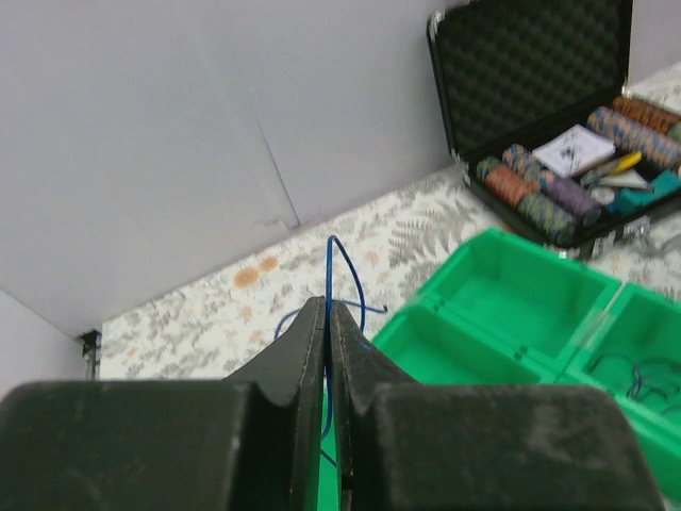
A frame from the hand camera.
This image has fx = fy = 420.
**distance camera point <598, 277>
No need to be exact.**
I'd estimate 40 cm.

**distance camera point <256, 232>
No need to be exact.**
I'd estimate 65 cm.

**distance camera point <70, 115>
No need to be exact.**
I'd estimate 47 cm.

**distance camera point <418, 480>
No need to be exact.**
I'd estimate 3 cm.

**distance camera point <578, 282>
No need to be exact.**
I'd estimate 42 cm.

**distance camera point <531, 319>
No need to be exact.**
I'd estimate 47 cm.

